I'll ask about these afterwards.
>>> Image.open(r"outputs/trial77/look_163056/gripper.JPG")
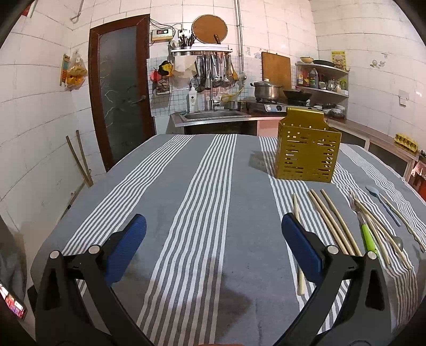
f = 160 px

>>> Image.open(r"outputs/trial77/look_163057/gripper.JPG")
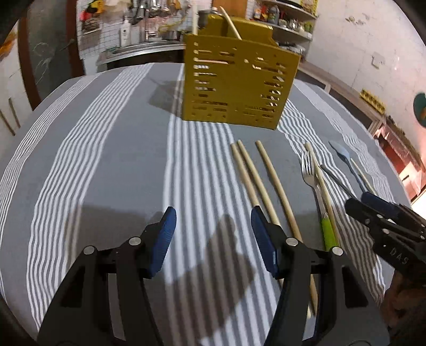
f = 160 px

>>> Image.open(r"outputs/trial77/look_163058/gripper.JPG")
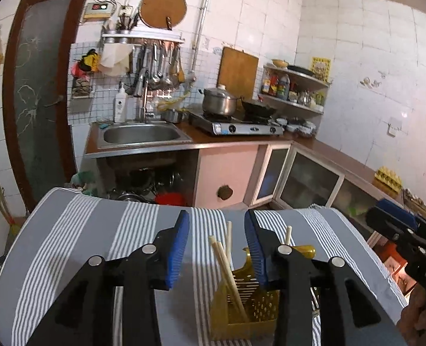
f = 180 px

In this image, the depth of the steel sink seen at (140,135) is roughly 1.01 meters.
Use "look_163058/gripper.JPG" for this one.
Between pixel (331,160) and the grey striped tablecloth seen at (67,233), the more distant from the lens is pixel (331,160).
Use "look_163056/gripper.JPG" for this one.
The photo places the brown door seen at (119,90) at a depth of 1.27 meters.
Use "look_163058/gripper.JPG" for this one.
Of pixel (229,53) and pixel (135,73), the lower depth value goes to pixel (135,73).
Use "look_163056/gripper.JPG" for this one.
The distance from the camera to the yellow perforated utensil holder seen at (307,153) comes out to 0.32 meters.
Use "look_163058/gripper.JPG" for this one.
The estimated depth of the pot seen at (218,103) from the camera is 1.15 meters.
